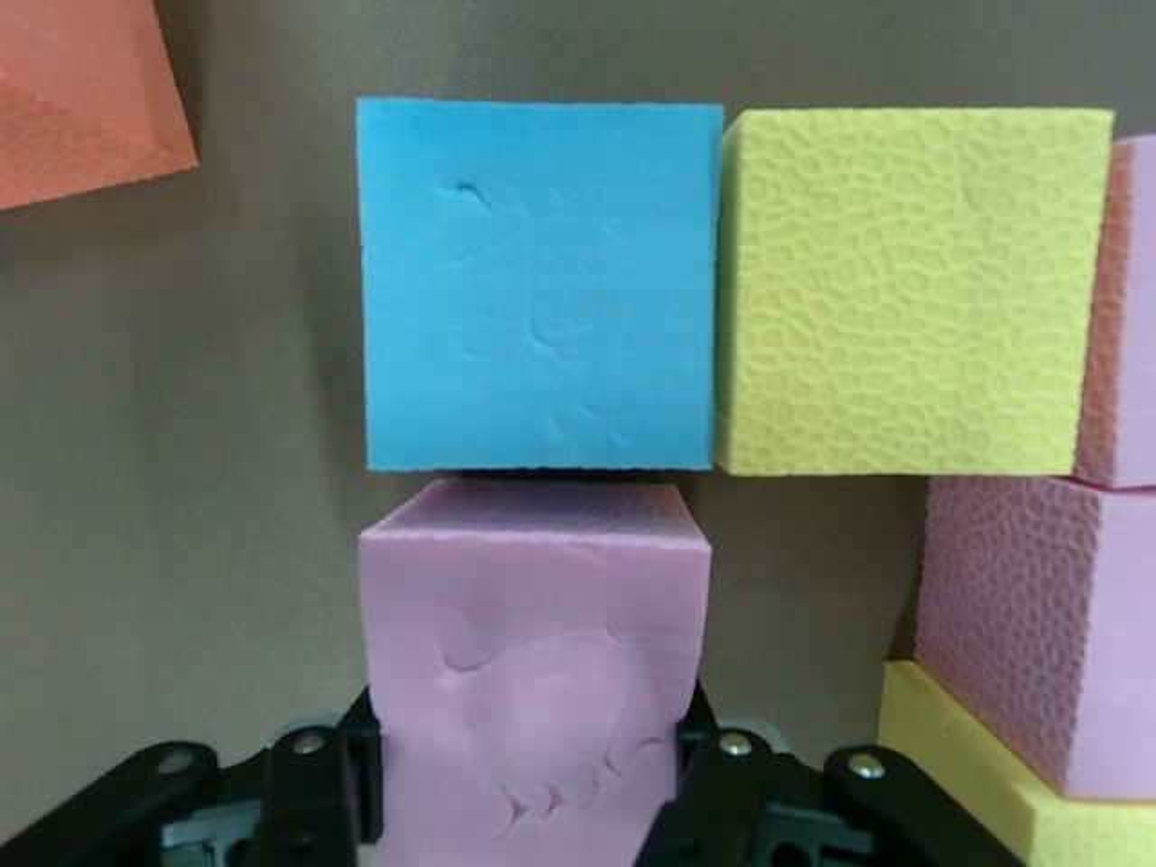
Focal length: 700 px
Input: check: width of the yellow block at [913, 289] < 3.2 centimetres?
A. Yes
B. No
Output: B.
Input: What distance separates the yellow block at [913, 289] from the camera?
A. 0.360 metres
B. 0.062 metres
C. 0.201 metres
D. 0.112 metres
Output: D.
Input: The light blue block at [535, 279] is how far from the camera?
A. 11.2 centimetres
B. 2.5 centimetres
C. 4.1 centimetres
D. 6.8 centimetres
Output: A.
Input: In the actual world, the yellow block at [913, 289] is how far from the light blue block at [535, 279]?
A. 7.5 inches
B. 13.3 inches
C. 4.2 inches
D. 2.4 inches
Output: D.
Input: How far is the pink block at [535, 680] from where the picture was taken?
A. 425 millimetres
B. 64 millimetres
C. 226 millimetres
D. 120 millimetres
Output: D.
